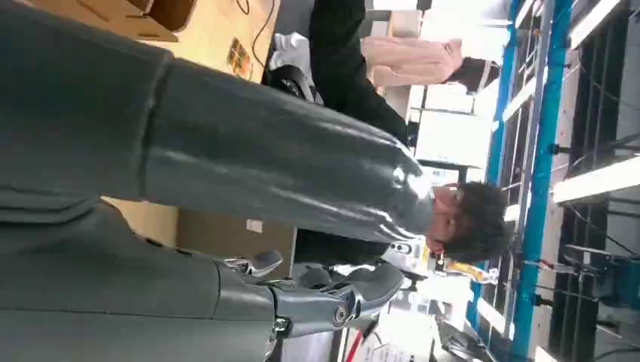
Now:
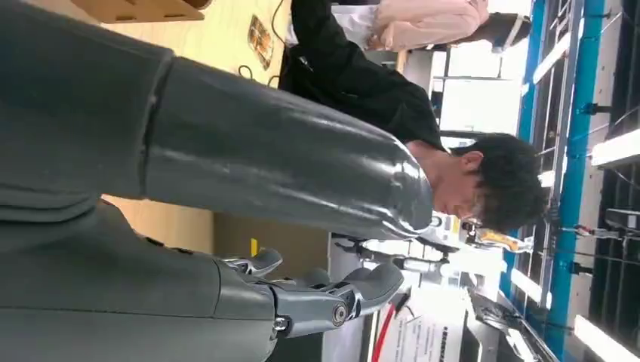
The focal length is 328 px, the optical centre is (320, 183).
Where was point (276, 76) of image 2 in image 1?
hidden
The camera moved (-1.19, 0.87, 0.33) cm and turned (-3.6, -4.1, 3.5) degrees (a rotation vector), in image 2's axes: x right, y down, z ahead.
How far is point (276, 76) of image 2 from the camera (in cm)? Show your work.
Match in image 1: hidden, so can't triangulate
Depth by eye ~ 72.7 cm
